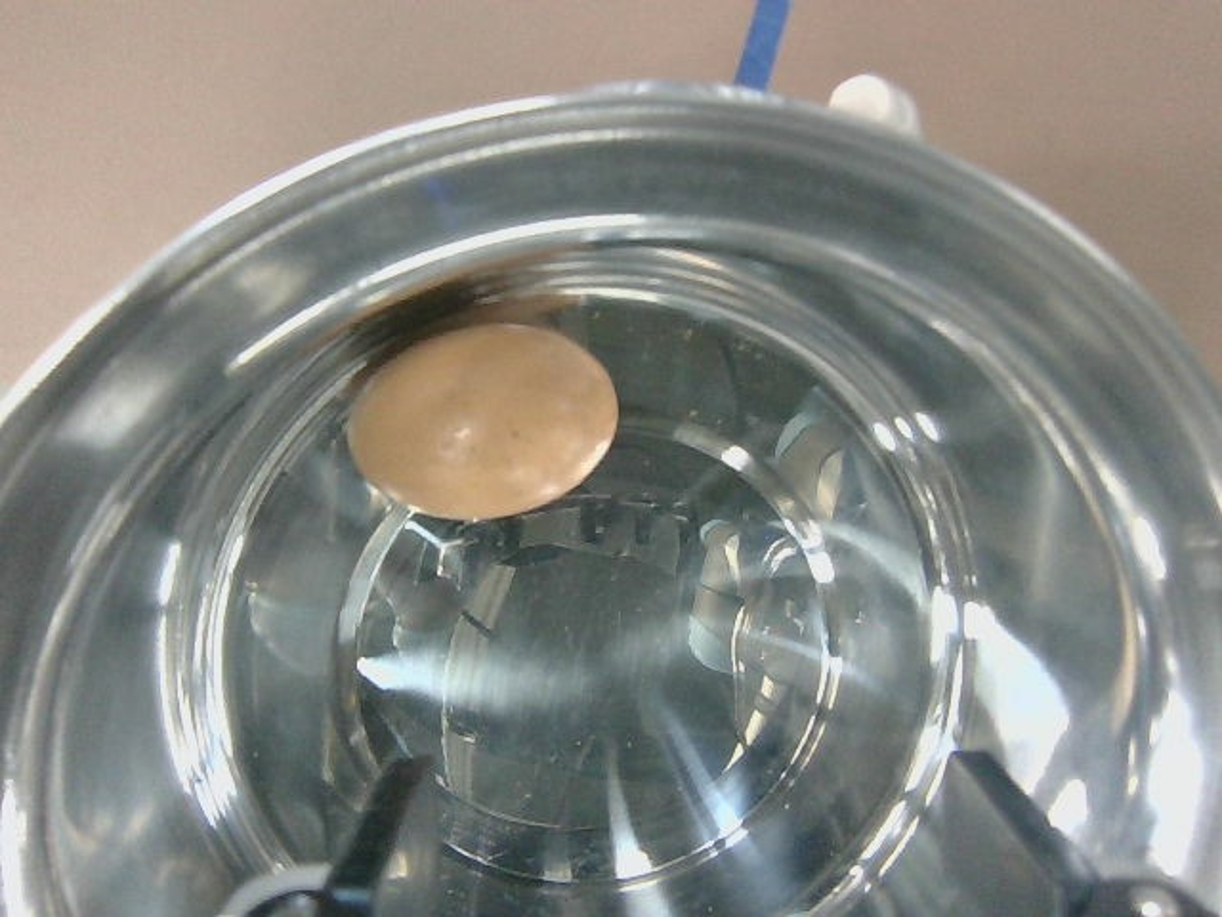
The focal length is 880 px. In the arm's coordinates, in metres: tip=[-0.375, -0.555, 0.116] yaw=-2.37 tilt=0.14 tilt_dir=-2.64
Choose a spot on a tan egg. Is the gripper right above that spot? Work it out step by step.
Tan egg: at (485, 421)
Where the gripper would land: (623, 638)
Gap right in the picture ~ -0.034 m
Gap up in the picture ~ 0.062 m
Picture right, in the arm's axes = (cos(yaw), sin(yaw)) = (cos(-2.37), sin(-2.37)) = (-0.717, -0.697)
Picture up, in the arm's axes = (-sin(yaw), cos(yaw)) = (0.697, -0.717)
Move = gap right * picture right + gap up * picture up = -0.034 * (-0.717, -0.697) + 0.062 * (0.697, -0.717) = (0.068, -0.021) m
New position = tip + move = (-0.375, -0.555) + (0.068, -0.021) = (-0.307, -0.576) m
Distance to move = sqrt(0.068**2 + (-0.021)**2) = 0.071 m
Lined up (within 0.02 m)? 0.071 >= 0.02, so no
